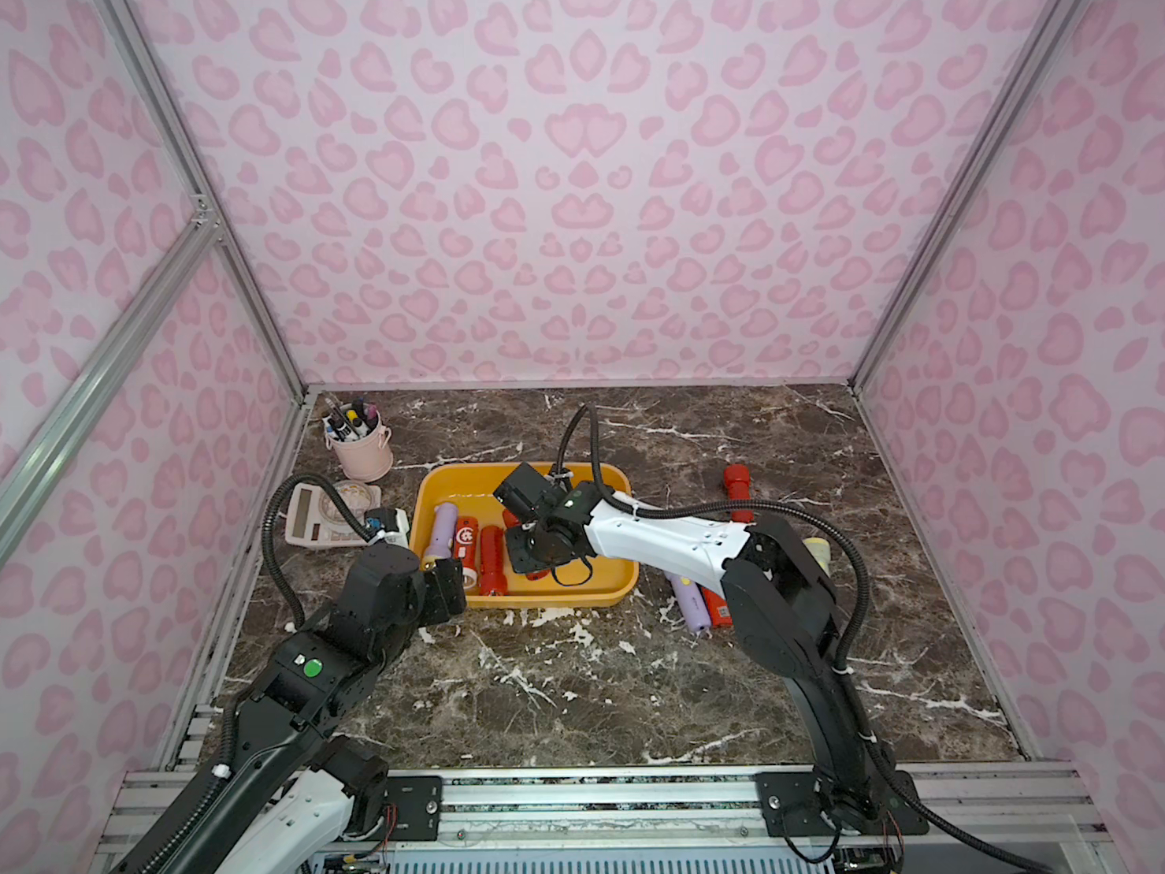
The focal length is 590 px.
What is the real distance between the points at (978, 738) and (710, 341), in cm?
76.3
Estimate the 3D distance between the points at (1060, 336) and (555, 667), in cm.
83.2
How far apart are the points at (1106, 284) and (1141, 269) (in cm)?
4.3
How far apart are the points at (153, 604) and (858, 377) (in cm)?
133.1
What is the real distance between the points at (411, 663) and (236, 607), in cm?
31.7
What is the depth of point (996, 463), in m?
0.91
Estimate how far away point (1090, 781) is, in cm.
75.8
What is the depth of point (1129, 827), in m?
0.71
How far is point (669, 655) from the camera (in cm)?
87.5
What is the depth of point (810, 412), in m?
1.19
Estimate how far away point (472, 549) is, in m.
0.96
